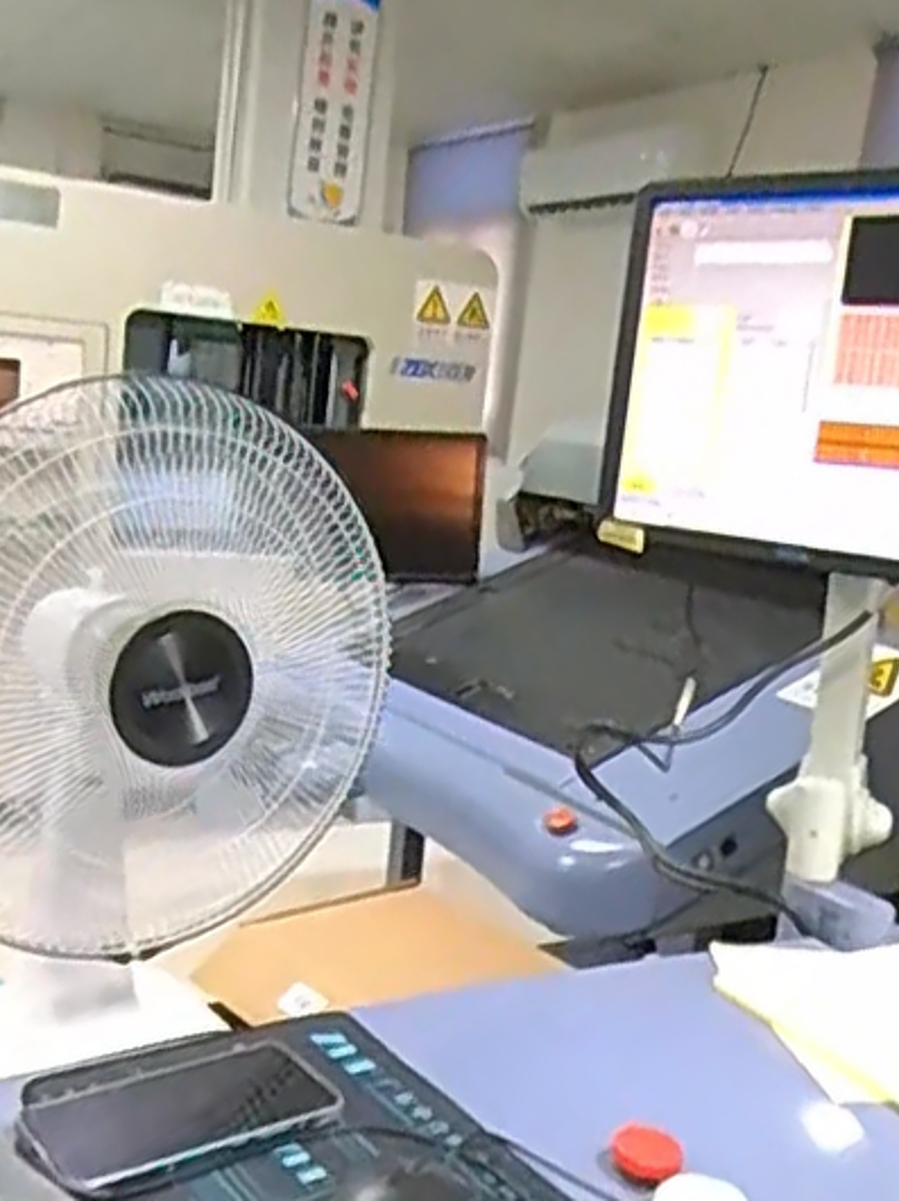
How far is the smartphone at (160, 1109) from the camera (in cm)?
67.9
